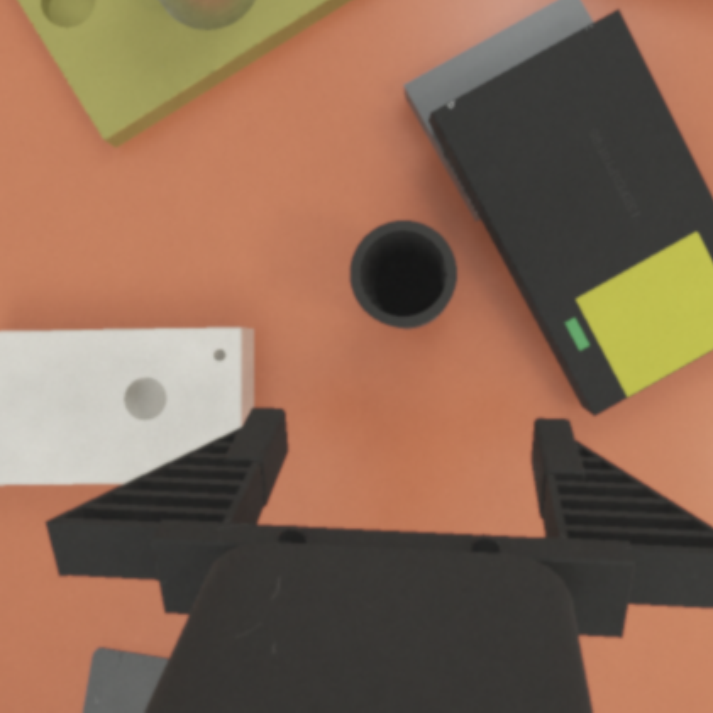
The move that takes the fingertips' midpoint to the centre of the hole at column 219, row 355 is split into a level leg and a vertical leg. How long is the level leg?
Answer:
7.2 centimeters
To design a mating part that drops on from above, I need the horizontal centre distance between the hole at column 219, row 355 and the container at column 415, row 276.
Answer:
7.2 centimeters
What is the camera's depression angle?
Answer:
84 degrees
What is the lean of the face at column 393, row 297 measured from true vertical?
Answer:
90 degrees
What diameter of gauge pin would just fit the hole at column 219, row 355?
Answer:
0.5 centimeters
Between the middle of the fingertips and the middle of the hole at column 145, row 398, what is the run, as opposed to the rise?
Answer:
9.6 centimeters
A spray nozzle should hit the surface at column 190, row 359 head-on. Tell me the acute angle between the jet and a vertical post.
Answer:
0 degrees
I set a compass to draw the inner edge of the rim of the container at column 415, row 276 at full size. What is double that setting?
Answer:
2.6 centimeters
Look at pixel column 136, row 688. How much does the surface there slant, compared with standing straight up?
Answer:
90 degrees
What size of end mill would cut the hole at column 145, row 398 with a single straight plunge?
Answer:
1.5 centimeters
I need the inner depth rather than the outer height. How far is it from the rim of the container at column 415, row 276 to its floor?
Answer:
4.6 centimeters
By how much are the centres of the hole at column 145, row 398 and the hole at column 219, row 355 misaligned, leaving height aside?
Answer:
3.1 centimeters
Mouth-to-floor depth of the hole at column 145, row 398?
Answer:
1.0 centimeters
